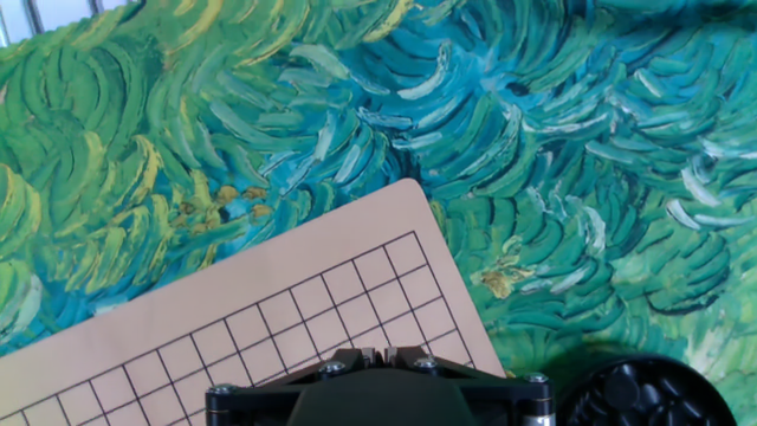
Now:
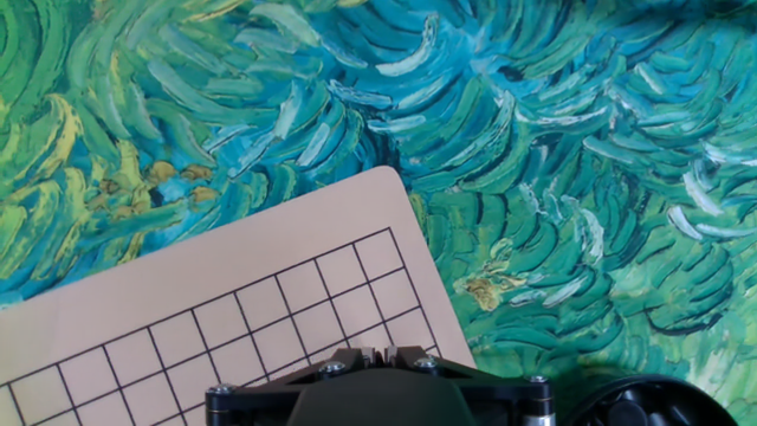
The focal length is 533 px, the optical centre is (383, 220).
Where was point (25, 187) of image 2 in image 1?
[122, 212]
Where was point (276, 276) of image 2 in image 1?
[321, 275]
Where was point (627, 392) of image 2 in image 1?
[624, 366]
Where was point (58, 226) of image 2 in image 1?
[150, 242]
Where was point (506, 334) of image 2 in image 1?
[518, 317]
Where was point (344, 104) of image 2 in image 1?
[371, 128]
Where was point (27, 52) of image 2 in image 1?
[116, 102]
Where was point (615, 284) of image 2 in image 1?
[616, 272]
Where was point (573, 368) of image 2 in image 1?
[578, 346]
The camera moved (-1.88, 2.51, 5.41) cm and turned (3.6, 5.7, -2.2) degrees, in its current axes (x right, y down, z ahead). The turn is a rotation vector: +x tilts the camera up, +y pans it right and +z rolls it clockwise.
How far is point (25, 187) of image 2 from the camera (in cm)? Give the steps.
Same point in image 1: (122, 212)
Lens distortion: small
With the camera's turn undone = (122, 212) rotated by (-3.6, -5.7, 2.2) degrees = (52, 234)
Disparity in y = 234 - 187 = 47 px
Pixels from centre = 234 - 220 = 14 px
Depth = (focal length * move down - pixels from centre * move ahead) / disparity = (533 * 2.51 - 14 * 5.41) / 47 = (1337.83 - 75.74) / 47 = 1262.09 / 47 = 26.9 cm
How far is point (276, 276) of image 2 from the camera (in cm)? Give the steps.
Same point in image 1: (321, 275)
Lens distortion: small
With the camera's turn undone = (321, 275) rotated by (-3.6, -5.7, 2.2) degrees = (263, 307)
Disparity in y = 307 - 276 = 31 px
Pixels from centre = 307 - 220 = 87 px
Depth = (focal length * move down - pixels from centre * move ahead) / disparity = (533 * 2.51 - 87 * 5.41) / 31 = (1337.83 - 470.67) / 31 = 867.16 / 31 = 28.0 cm
